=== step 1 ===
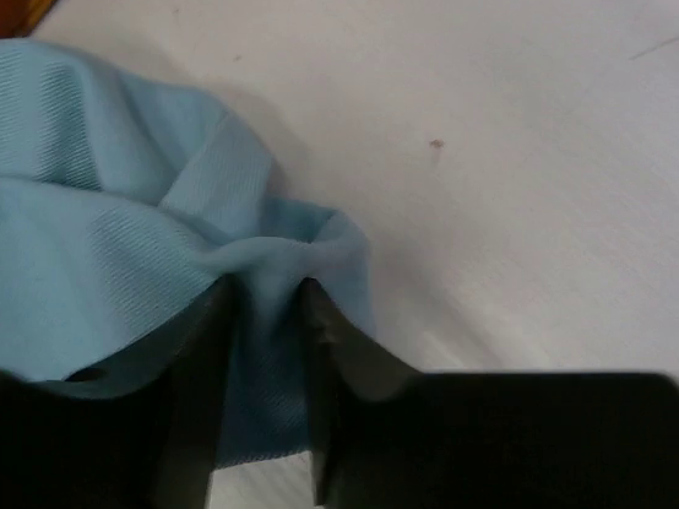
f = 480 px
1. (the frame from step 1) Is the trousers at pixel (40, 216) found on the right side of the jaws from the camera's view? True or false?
false
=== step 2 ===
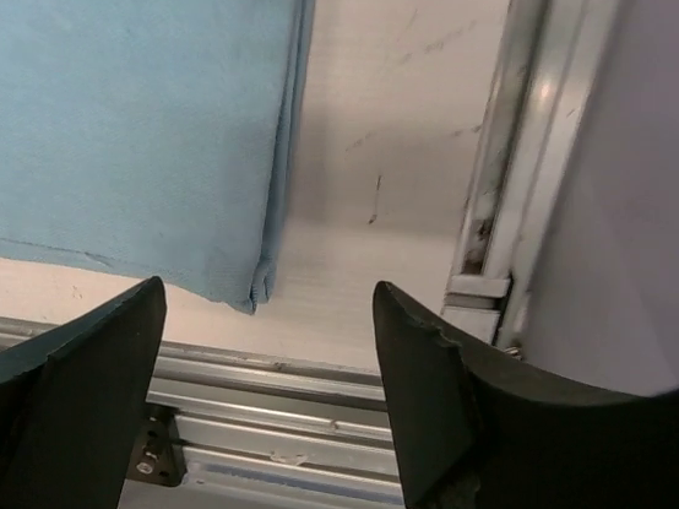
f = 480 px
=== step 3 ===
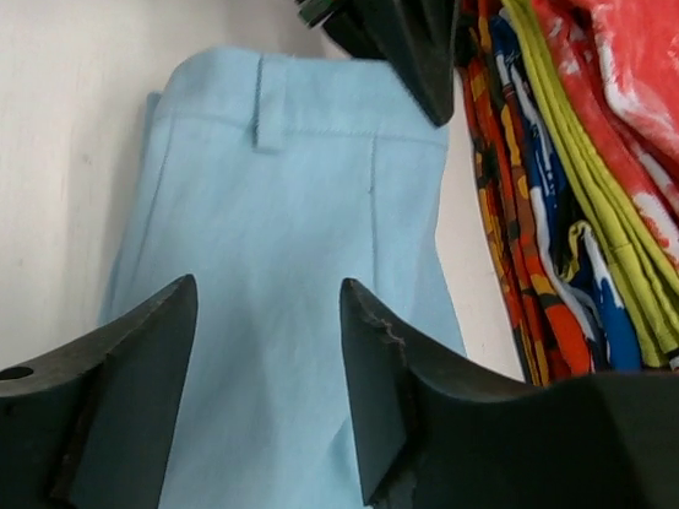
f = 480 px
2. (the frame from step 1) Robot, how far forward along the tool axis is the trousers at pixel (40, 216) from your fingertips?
about 2.8 cm
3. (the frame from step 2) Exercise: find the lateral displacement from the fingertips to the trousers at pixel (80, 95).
left: 6.6 cm
